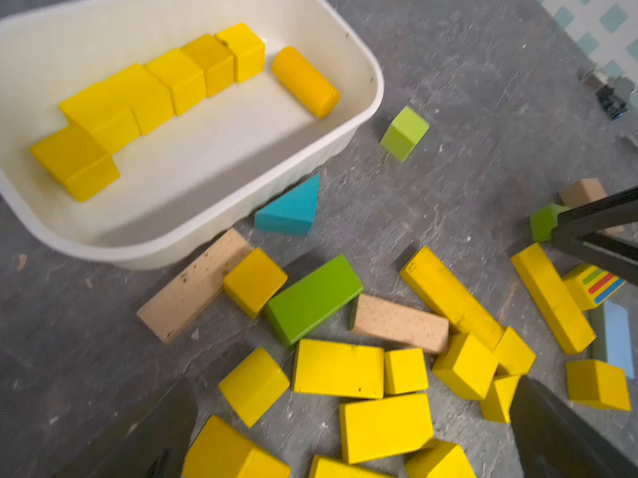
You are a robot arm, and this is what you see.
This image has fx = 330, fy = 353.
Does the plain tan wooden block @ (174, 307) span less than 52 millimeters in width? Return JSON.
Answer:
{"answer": true}
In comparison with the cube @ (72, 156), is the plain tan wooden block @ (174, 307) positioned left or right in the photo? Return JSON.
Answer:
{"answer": "right"}
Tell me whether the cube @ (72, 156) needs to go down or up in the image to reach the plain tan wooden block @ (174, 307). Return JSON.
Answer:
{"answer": "down"}
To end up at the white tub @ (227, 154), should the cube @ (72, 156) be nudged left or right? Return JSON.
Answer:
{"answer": "right"}
